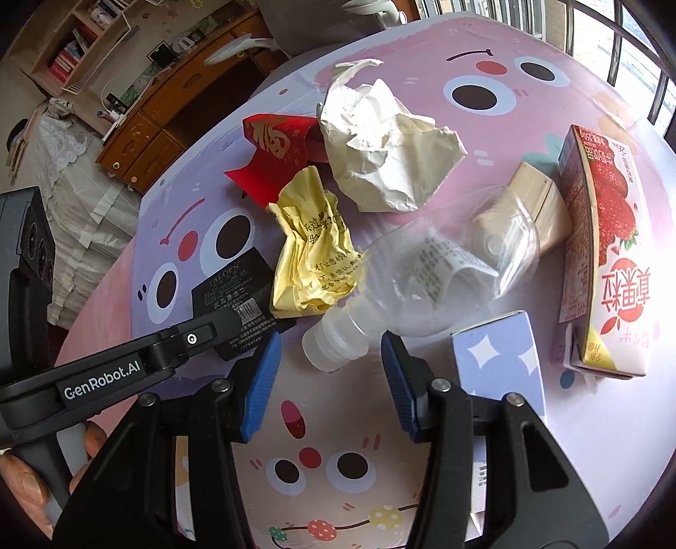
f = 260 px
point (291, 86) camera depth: 0.277 m
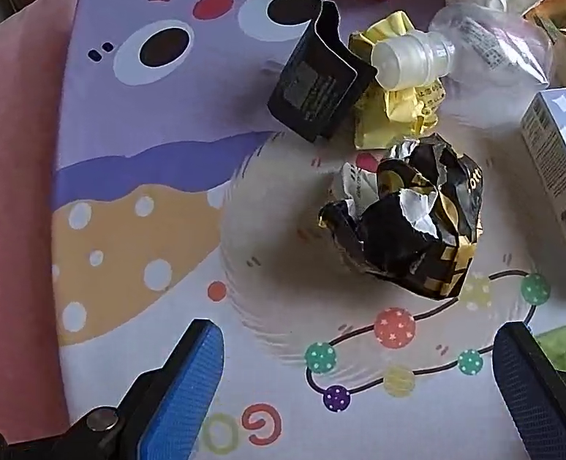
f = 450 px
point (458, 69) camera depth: 0.210 m
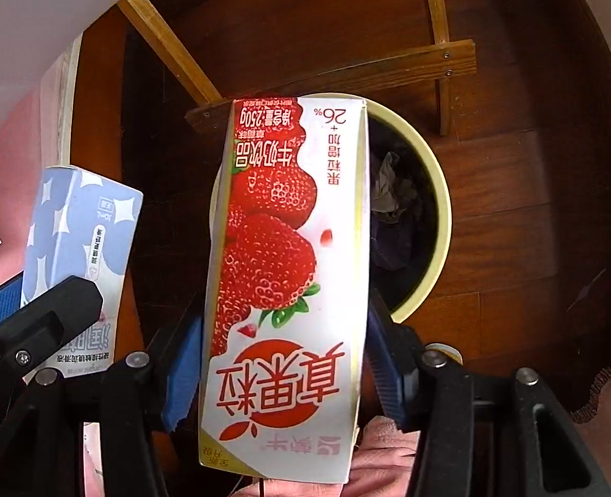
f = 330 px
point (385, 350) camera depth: 0.084 m
